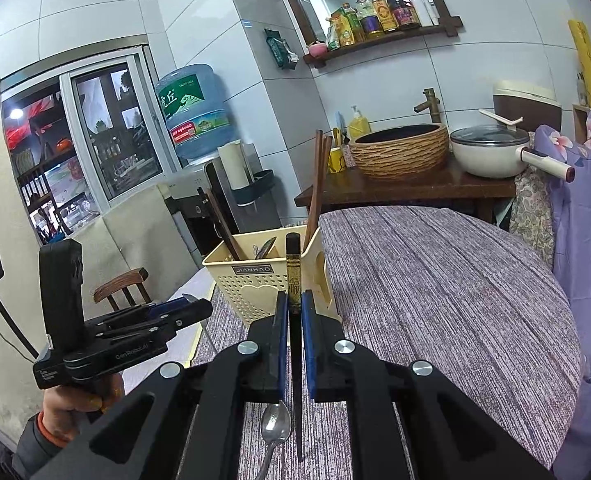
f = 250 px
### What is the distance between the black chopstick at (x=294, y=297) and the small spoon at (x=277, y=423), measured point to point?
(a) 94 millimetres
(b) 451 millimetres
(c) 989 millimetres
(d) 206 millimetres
d

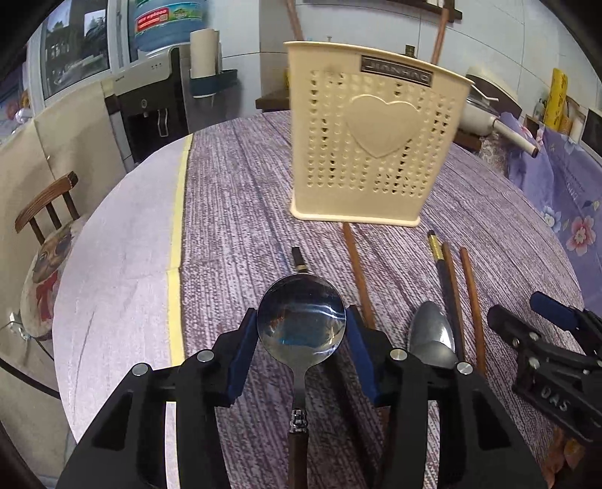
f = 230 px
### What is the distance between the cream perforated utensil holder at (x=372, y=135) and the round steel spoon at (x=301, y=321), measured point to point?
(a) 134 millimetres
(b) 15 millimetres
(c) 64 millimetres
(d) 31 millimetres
a

